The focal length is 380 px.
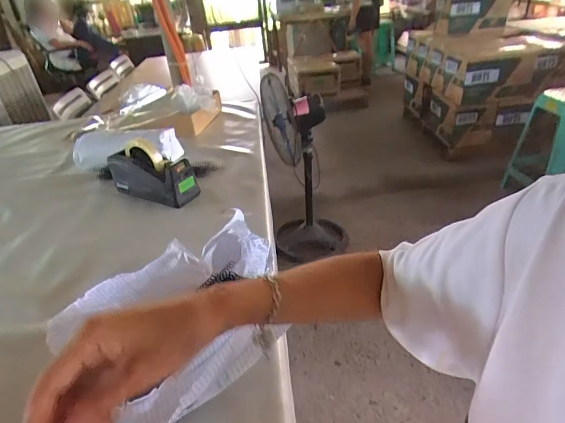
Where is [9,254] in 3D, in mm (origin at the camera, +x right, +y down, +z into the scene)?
(-510, 80, 715)

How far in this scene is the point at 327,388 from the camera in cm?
127.6

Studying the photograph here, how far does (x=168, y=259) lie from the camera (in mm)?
617

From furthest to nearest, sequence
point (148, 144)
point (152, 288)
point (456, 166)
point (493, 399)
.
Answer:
point (456, 166), point (148, 144), point (152, 288), point (493, 399)

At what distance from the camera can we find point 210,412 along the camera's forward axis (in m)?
0.418

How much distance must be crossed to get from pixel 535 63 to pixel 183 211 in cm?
188.5

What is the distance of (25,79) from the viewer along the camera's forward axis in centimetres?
196.4

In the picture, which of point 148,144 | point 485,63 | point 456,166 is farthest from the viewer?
point 456,166

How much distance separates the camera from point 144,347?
255mm

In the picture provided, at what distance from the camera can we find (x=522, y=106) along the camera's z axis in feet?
6.180

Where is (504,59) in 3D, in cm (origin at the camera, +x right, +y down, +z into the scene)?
(105.9, -72.5, 183.4)

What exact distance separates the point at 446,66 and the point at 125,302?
78.35 inches

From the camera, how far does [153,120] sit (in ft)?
3.354

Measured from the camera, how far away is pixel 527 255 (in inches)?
9.06

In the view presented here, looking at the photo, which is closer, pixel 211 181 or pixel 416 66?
pixel 211 181

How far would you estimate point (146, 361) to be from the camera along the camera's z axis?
255mm

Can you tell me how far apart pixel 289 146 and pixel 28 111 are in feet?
4.743

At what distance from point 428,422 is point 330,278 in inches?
40.65

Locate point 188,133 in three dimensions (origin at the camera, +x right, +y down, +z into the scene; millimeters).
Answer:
(-271, -224, 1101)

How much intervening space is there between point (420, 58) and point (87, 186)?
6.362 feet

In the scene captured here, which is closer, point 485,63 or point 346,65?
point 485,63

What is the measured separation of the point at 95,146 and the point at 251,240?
0.578m

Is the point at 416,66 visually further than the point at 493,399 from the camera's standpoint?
Yes
